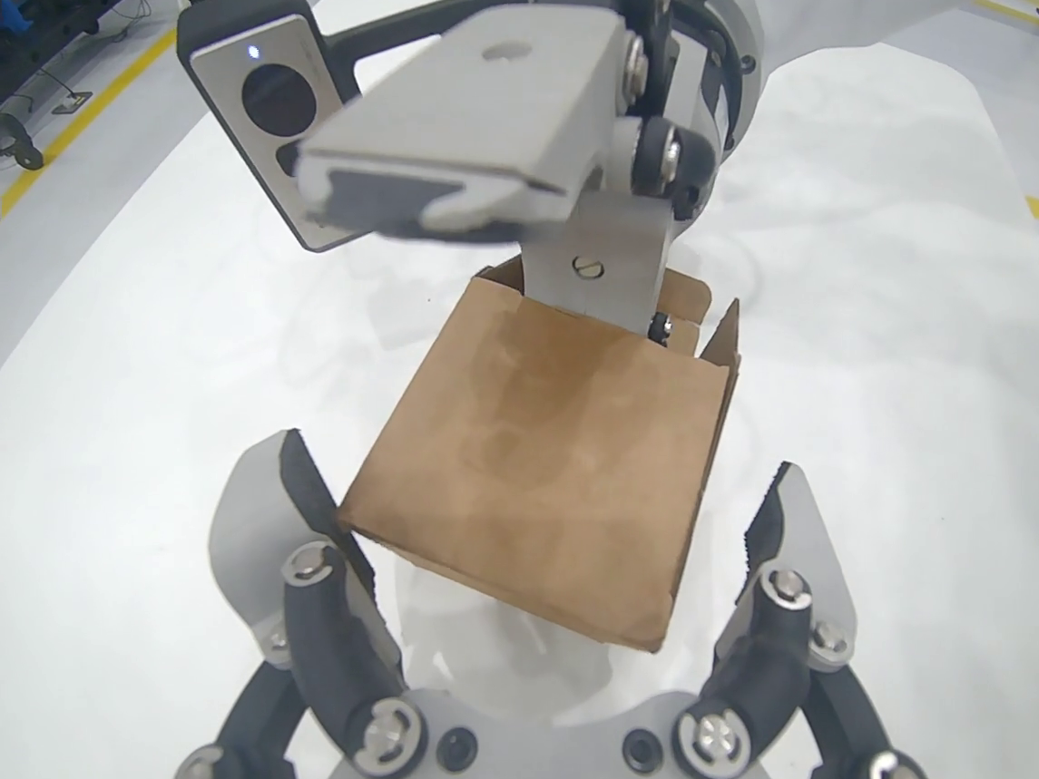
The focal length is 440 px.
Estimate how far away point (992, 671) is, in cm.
16.8
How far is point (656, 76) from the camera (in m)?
0.080
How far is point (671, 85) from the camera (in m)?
0.082
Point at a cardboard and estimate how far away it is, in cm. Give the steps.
Location: (538, 465)
Endpoints: (420, 367), (704, 483)
Size in the image = sqrt((704 - 420)^2 + (483 - 367)^2) = 307 px
Physical size: about 7.8 cm
Distance = focal length * physical size / size in the image = 440 * 7.8 / 307 = 11.2 cm
